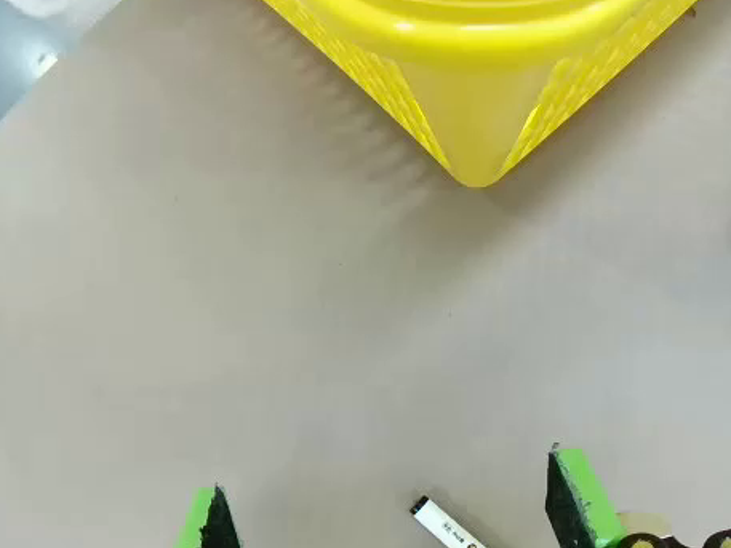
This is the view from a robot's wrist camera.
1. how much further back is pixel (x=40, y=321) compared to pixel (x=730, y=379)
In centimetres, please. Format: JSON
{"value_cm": 5.6}
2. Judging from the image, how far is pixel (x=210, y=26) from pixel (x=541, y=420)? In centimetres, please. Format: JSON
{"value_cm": 25.8}
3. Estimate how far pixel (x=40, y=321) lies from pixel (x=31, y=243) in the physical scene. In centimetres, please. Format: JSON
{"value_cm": 4.5}
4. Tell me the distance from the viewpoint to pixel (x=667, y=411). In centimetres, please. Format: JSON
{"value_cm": 22.2}
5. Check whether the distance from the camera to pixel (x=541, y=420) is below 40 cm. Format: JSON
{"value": true}
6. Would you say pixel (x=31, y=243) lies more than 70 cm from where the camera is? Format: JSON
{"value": false}
